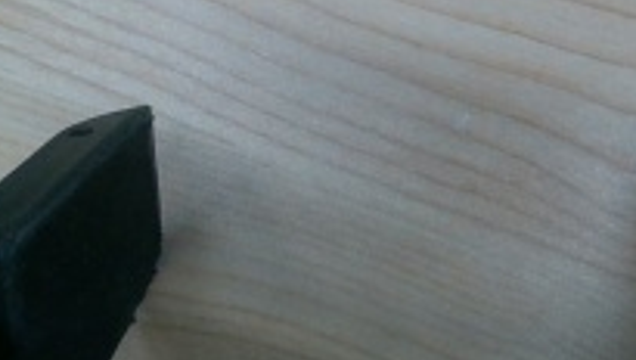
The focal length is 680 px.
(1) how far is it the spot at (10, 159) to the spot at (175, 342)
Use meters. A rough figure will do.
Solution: 0.04 meters
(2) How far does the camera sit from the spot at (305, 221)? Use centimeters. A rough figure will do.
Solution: 10 centimeters
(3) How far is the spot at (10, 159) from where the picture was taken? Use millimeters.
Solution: 112 millimeters
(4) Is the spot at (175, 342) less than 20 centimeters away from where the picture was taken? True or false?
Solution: True
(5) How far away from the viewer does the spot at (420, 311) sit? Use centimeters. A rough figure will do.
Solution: 10 centimeters
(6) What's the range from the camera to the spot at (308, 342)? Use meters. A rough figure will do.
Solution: 0.10 meters
